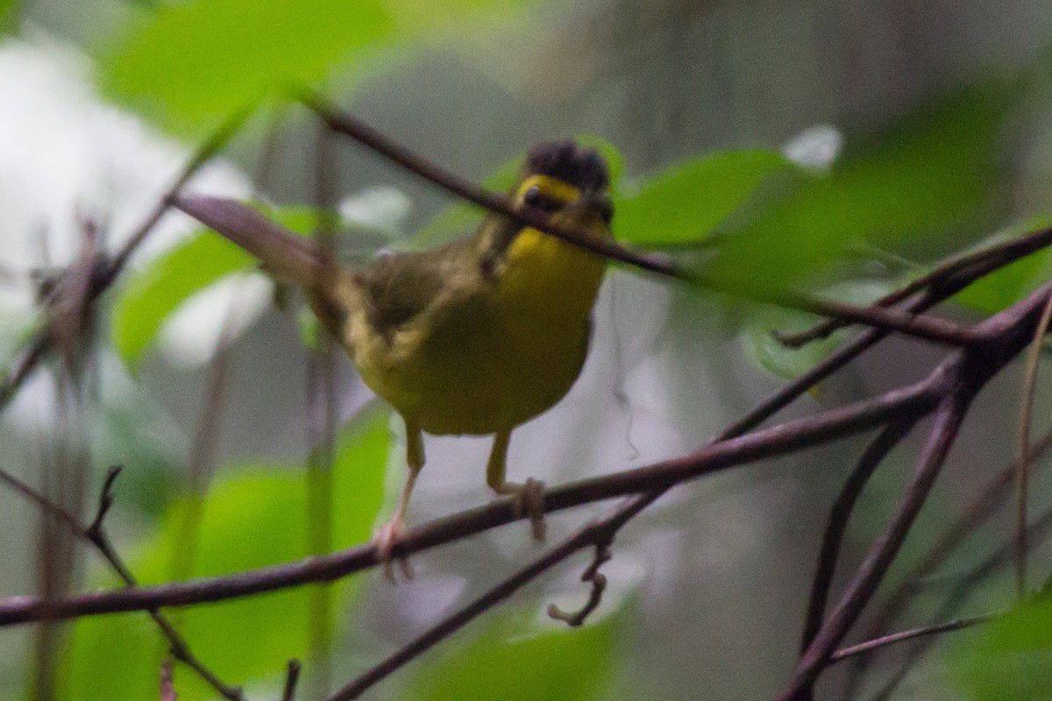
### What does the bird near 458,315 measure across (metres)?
0.044

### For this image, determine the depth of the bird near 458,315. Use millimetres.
265

